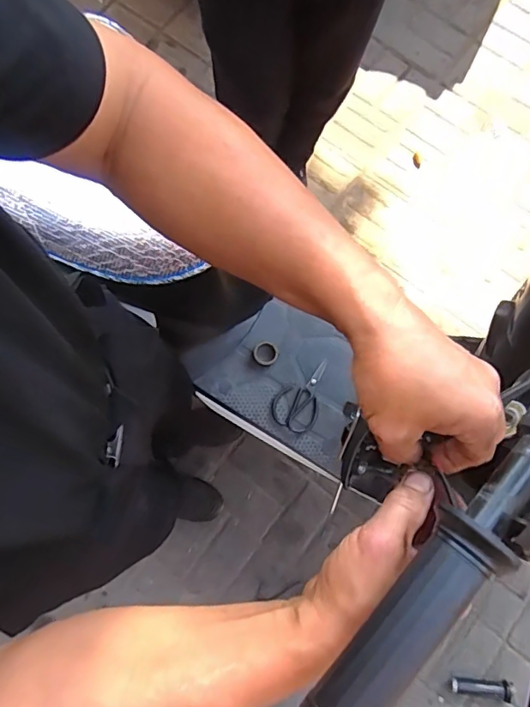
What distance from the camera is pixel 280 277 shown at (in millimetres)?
311

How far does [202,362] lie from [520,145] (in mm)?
1203

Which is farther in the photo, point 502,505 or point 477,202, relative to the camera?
point 477,202

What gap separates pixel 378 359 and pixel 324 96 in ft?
3.024

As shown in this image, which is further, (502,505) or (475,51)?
(475,51)

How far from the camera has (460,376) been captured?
0.295 metres

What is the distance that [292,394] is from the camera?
971 mm

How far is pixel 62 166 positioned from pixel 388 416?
0.852 ft

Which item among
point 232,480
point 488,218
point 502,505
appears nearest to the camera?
point 502,505

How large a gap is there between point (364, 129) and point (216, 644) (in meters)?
1.513

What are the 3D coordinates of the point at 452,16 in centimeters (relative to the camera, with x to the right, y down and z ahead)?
(59.4, -106.7, 160.6)

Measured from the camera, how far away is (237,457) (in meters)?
1.271

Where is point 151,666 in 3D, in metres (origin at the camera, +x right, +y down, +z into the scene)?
(-0.064, 0.175, 0.284)

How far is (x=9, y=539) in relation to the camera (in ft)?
0.889

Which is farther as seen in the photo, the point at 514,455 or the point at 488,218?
the point at 488,218

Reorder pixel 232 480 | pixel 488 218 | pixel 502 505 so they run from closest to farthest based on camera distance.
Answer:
1. pixel 502 505
2. pixel 232 480
3. pixel 488 218

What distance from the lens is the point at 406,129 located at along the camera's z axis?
4.931 feet

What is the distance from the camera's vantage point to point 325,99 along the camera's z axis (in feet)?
3.435

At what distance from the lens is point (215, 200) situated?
30.3 centimetres

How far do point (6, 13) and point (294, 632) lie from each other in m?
0.342

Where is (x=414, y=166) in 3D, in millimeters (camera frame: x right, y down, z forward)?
(436, -546, 1475)

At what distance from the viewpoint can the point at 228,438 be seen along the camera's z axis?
1.246 metres

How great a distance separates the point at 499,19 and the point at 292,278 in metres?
1.814
